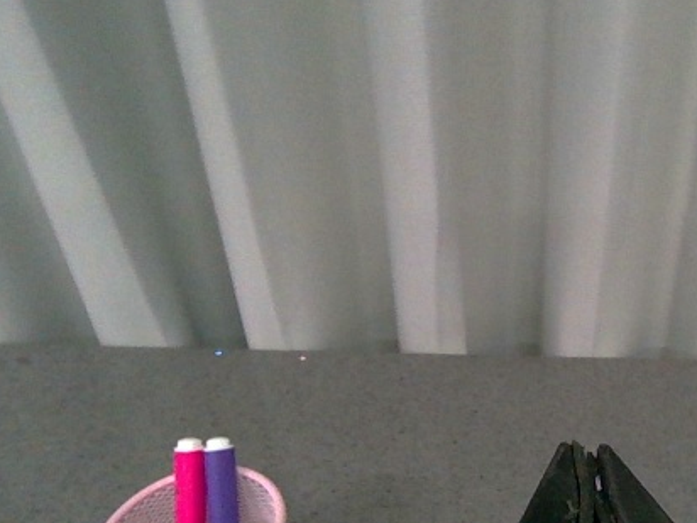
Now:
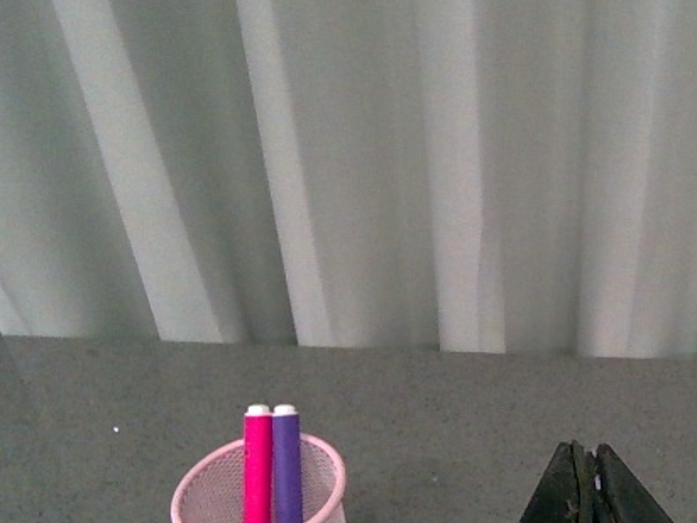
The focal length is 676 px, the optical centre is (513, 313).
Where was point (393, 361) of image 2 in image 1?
[348, 365]
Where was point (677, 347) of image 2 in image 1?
[645, 346]
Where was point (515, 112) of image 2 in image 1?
[471, 103]
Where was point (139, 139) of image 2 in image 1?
[61, 133]
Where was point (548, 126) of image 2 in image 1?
[508, 116]
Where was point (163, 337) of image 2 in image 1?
[102, 342]
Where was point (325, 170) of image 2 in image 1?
[268, 165]
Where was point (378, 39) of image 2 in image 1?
[321, 23]
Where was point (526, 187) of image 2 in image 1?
[486, 181]
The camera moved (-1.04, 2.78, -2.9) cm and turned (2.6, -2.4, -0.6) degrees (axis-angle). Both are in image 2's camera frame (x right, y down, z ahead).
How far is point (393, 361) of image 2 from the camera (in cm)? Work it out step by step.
Same point in image 1: (348, 365)
Lens distortion: small
Corrected for the turn = (348, 365) rotated by (-2.6, 2.4, 0.6) degrees = (376, 394)
Disparity in y = 394 - 361 = 33 px
Pixels from centre = 394 - 313 = 81 px
Depth = (focal length * move down - pixels from centre * move ahead) / disparity = (676 * 2.78 - 81 * (-2.9)) / 33 = (1879.28 - (-234.9)) / 33 = 2114.18 / 33 = 64.1 cm
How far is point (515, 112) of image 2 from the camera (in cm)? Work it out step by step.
Same point in image 1: (471, 103)
Lens distortion: small
Corrected for the turn = (471, 103) rotated by (-2.6, 2.4, 0.6) degrees = (502, 136)
Disparity in y = 136 - 112 = 24 px
Pixels from centre = 136 - 313 = -177 px
Depth = (focal length * move down - pixels from centre * move ahead) / disparity = (676 * 2.78 - (-177) * (-2.9)) / 24 = (1879.28 - 513.3) / 24 = 1365.98 / 24 = 56.9 cm
